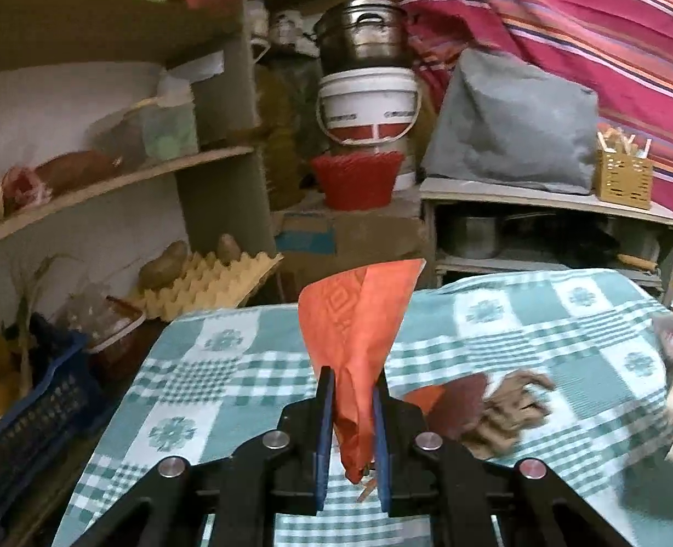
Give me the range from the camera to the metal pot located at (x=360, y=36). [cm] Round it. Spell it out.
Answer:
seventy-eight centimetres
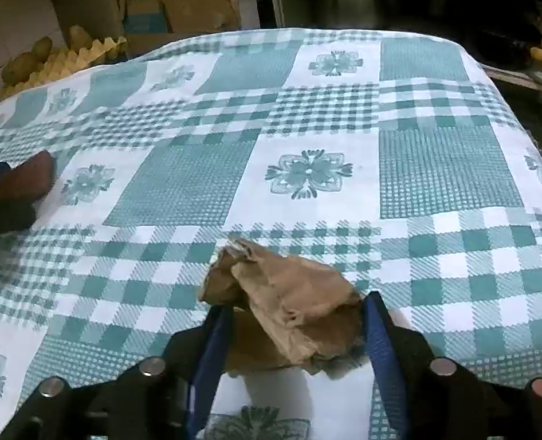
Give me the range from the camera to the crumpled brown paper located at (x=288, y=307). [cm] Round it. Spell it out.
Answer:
eleven centimetres
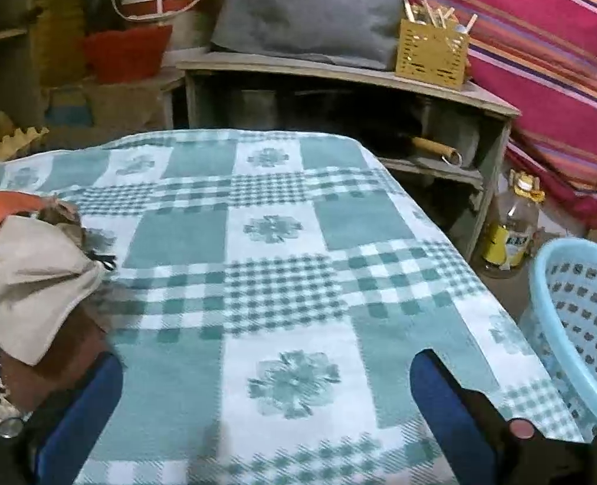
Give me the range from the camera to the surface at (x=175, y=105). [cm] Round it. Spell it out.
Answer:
seventy-five centimetres
